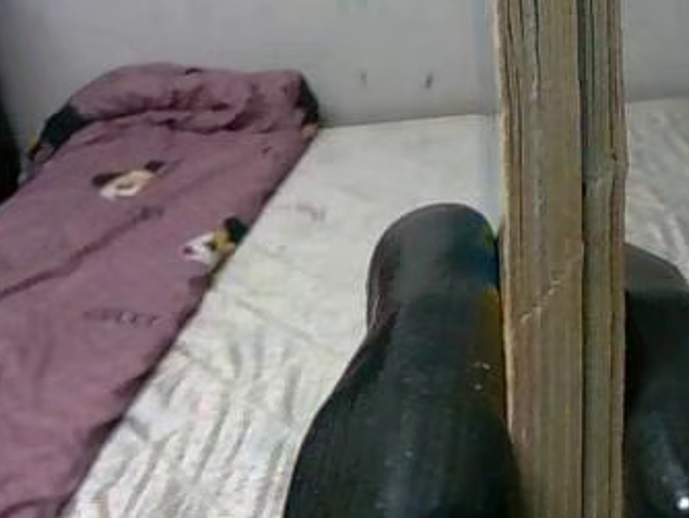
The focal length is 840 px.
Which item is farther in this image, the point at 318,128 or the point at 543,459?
the point at 318,128

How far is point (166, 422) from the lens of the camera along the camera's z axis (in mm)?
848

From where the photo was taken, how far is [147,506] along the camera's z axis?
2.451 ft

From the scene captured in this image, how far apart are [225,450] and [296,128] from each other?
77.4 centimetres

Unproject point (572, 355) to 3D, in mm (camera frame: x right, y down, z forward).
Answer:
(17, 7, 63)

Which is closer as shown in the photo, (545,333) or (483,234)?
(545,333)

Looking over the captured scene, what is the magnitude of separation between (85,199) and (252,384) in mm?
595

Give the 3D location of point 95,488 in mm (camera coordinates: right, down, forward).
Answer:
(-214, 199, 785)

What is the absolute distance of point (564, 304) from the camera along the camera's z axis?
0.06 metres

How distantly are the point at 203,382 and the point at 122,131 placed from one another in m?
0.77

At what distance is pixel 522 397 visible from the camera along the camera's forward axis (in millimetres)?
63

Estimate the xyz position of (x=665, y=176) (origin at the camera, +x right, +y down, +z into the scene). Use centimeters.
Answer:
(45.4, -11.7, 113.7)

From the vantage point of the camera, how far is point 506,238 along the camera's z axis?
0.07 m

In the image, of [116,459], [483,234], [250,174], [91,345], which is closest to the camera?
[483,234]

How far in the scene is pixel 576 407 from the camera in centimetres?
6.3

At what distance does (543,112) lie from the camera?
0.06 metres

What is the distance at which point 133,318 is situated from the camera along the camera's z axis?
99.8 cm

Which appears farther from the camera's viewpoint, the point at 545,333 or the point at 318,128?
the point at 318,128

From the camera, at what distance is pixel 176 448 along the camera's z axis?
0.81 metres

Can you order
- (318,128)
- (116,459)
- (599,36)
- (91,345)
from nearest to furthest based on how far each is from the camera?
(599,36) → (116,459) → (91,345) → (318,128)

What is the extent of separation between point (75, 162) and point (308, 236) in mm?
532
